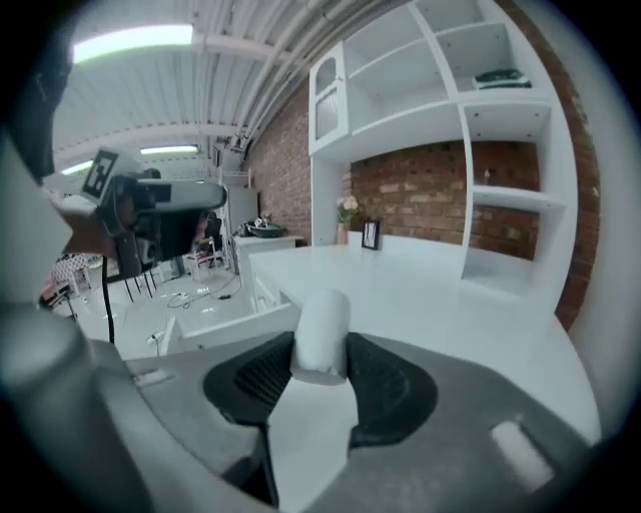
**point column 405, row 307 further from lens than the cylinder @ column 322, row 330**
yes

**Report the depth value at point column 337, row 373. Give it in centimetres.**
8.7

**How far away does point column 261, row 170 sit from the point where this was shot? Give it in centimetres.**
249.6

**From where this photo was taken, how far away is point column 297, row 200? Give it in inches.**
64.0

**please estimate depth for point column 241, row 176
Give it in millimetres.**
2990

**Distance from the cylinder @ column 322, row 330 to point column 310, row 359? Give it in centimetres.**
2.2

